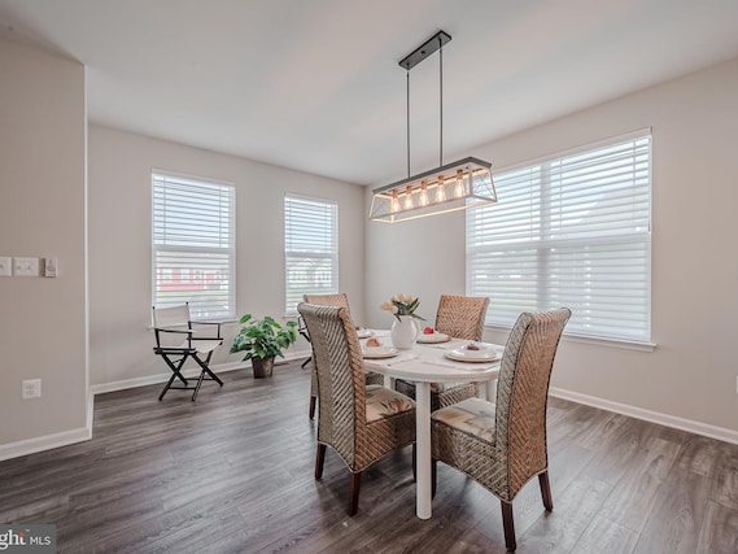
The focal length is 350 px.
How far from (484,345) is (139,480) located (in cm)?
220

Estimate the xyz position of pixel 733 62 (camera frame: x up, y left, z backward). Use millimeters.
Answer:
(1490, -2542, -2353)

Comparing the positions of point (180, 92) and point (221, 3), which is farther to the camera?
point (180, 92)

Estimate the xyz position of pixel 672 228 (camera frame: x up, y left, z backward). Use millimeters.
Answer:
(370, -2350, -2627)

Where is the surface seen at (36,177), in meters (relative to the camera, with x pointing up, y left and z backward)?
(0.67, 2.23, -2.45)

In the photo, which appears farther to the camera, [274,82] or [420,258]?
[420,258]

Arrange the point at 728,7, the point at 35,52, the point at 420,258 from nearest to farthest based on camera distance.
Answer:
the point at 728,7, the point at 35,52, the point at 420,258

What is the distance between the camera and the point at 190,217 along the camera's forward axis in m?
4.10

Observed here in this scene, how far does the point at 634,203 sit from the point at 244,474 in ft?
11.5

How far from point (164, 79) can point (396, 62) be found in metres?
1.78

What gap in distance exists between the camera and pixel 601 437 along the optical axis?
2.47 metres

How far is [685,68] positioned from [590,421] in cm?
273

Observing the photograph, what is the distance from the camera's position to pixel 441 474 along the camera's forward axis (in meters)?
2.10

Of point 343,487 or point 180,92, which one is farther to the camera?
point 180,92

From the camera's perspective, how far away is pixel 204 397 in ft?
11.2

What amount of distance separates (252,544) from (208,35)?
9.22 feet

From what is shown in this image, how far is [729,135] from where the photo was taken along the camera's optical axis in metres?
2.38

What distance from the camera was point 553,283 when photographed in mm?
3346

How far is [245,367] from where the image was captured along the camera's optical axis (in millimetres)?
4423

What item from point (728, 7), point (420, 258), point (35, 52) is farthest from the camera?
point (420, 258)

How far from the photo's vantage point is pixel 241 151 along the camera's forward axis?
420 centimetres

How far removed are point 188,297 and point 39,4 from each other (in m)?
2.71

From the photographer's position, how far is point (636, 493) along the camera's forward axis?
1838 mm
